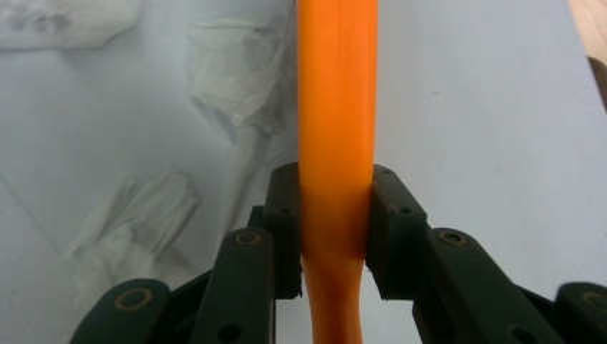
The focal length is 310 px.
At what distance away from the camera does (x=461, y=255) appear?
6.5cm

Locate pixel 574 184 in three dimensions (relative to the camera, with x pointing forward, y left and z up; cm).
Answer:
(19.1, -16.8, -0.8)

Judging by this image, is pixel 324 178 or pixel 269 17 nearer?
pixel 324 178

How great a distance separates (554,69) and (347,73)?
0.167 metres

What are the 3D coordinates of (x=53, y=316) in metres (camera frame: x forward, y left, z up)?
(0.138, 0.111, -0.065)

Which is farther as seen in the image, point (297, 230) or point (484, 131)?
point (484, 131)

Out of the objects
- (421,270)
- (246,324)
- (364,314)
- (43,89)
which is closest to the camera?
(246,324)

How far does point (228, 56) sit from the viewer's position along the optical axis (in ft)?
0.464

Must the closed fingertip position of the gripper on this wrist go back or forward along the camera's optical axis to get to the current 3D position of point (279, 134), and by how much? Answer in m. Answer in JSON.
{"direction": "forward", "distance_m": 0.038}

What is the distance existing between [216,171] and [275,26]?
0.238 ft

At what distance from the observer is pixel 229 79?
0.468 ft

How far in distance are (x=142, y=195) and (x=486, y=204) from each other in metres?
0.183

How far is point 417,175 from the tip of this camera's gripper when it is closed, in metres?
0.077

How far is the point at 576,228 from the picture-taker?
196mm

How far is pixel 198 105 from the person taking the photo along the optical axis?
0.463 feet

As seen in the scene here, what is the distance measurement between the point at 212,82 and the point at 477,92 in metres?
0.140

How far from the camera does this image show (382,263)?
8.0cm

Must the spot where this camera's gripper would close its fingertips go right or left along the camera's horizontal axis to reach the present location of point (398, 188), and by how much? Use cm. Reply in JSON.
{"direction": "right", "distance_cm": 1.8}

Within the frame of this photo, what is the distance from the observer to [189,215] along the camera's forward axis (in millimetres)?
146

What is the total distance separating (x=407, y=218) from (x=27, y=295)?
163 mm

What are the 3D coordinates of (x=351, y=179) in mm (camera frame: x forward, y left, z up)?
(89, -14, -2)

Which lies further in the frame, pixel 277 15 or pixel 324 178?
pixel 277 15

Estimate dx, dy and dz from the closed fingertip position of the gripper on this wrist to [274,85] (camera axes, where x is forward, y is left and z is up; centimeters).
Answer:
(3.5, 2.2, 4.7)

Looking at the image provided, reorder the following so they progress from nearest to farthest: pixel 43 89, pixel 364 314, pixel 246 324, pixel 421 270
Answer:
pixel 246 324
pixel 421 270
pixel 43 89
pixel 364 314

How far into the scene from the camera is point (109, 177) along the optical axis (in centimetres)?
13.7

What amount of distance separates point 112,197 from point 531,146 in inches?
8.85

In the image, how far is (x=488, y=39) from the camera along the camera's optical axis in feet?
0.549
